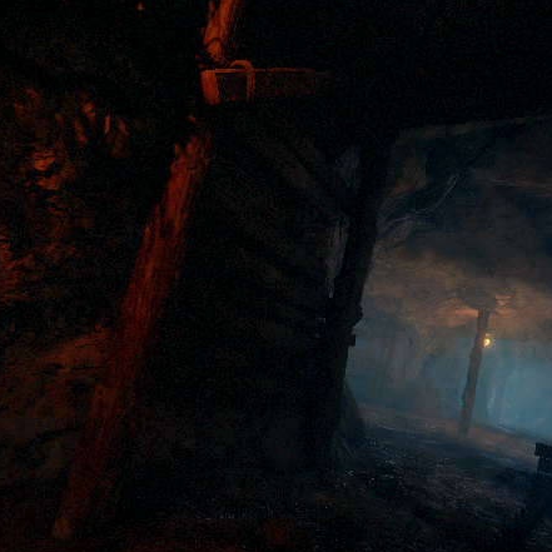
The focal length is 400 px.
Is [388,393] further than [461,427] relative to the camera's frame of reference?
Yes

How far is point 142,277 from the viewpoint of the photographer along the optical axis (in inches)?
99.7

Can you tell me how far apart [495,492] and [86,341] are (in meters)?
5.37

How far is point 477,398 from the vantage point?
2271cm

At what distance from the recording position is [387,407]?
57.8 feet

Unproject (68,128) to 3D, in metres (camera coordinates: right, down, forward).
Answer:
(-1.19, -0.84, 2.58)

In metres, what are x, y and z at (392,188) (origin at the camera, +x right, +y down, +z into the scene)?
(1.89, -1.38, 6.47)

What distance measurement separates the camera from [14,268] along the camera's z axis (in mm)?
2603

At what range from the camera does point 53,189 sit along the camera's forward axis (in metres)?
2.61

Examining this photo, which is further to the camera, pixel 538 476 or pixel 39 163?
pixel 538 476

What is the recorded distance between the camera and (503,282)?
10610 millimetres

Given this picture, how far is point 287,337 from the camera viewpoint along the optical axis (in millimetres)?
3979

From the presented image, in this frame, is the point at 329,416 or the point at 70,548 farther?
the point at 329,416

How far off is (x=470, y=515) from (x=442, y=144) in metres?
5.35

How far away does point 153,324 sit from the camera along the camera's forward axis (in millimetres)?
2494

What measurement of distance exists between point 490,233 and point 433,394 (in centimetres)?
1341

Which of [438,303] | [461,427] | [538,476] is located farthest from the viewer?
[438,303]

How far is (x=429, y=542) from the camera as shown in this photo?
314 centimetres

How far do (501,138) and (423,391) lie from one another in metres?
16.7

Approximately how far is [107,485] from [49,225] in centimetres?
159

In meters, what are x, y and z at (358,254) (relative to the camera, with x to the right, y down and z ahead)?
(0.97, -0.23, 4.60)

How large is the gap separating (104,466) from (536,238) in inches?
359

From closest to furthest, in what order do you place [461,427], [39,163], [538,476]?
1. [39,163]
2. [538,476]
3. [461,427]
